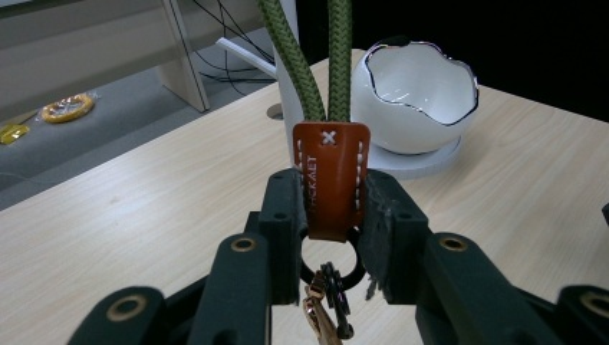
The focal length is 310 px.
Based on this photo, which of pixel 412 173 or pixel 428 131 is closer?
pixel 428 131

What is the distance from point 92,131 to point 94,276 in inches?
85.07

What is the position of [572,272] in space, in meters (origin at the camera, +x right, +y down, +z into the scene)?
(0.221, 0.082, 0.256)

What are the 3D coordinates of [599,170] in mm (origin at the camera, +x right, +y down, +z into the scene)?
(320, -3, 336)

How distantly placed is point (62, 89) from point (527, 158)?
1.918m

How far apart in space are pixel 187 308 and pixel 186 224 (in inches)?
11.13

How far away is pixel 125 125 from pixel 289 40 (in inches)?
91.62

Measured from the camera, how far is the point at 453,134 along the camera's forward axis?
0.309m

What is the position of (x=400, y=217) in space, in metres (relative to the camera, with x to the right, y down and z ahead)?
(0.023, 0.011, 0.074)

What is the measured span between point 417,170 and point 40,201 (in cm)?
45.1

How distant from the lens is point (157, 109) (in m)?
2.191

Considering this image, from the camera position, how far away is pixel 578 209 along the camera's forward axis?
0.988 feet

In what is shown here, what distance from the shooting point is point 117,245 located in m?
0.317

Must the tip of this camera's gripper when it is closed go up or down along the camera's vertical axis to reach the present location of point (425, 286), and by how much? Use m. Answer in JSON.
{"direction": "down", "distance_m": 0.019}

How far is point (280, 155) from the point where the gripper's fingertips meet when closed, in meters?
0.294

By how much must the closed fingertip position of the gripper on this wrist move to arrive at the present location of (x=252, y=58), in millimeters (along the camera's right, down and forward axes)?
(-52, -99, 135)

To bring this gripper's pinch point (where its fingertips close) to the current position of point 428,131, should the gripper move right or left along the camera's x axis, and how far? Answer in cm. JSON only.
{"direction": "right", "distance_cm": 11.1}

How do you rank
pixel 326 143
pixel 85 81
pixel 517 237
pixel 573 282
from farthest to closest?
pixel 85 81, pixel 517 237, pixel 573 282, pixel 326 143

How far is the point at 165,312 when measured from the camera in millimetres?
61

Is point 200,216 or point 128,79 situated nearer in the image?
point 200,216

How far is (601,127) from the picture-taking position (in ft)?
1.269

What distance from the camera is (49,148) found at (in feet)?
6.380

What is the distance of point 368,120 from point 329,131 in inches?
9.89

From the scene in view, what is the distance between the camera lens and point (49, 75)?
1477mm

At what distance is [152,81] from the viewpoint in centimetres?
255.1

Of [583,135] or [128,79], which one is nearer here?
[583,135]

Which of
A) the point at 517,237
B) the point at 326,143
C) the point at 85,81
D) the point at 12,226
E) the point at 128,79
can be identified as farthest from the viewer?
the point at 128,79
